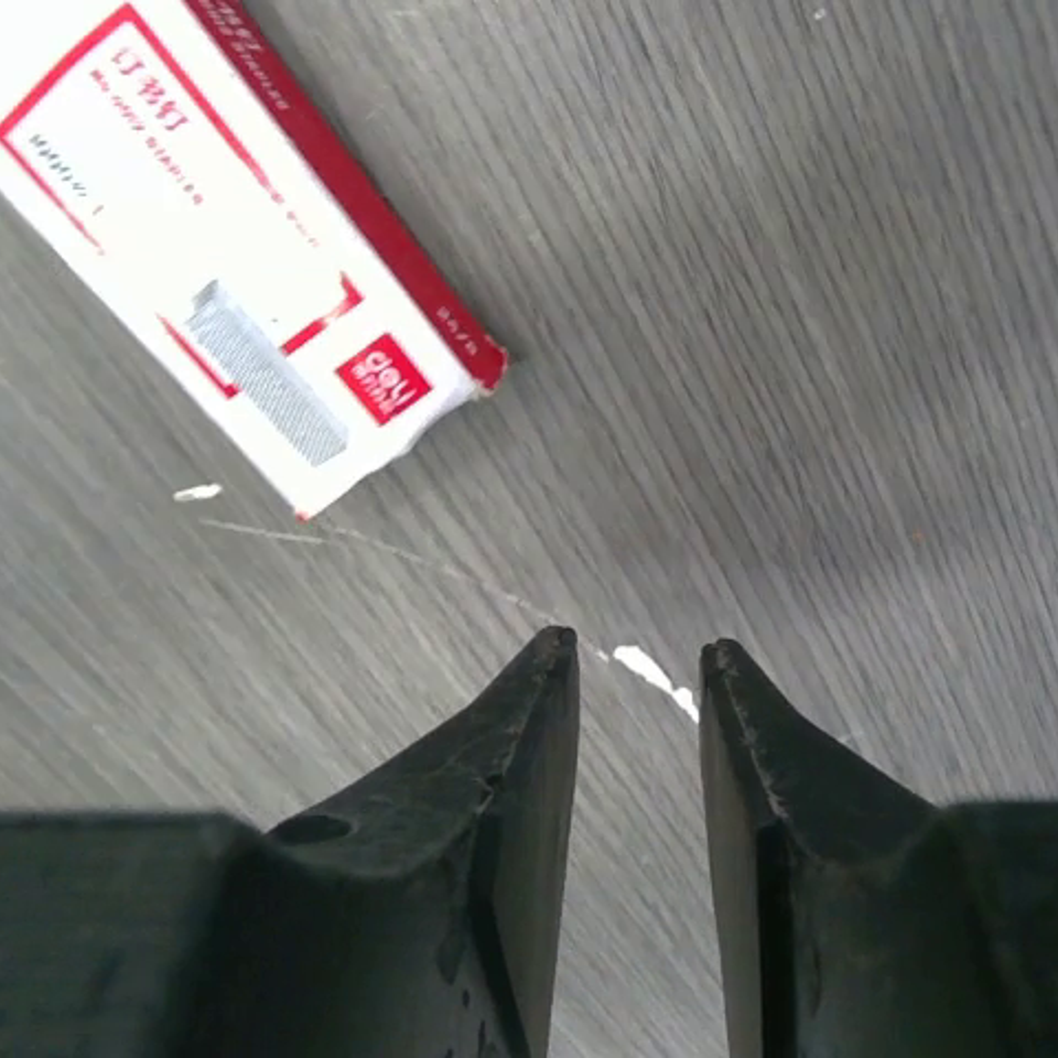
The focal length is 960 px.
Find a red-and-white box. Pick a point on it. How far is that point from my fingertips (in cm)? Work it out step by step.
Where the fingertips would meet: at (634, 656), depth ≈ 14.9 cm
Red-and-white box: at (137, 122), depth ≈ 11.7 cm
Ahead = object depth − fingertip depth = 11.7 − 14.9 = -3.2 cm
Right of the fingertips ≈ -6.1 cm
Down from the fingertips ≈ -7.0 cm
Total distance = √(ahead² + right² + down²) = √((-3.2)² + (-6.1)² + (-7.0)²) = 9.8 cm
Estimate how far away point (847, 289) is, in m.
0.143
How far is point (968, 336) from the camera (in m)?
0.146
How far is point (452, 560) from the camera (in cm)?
16.7
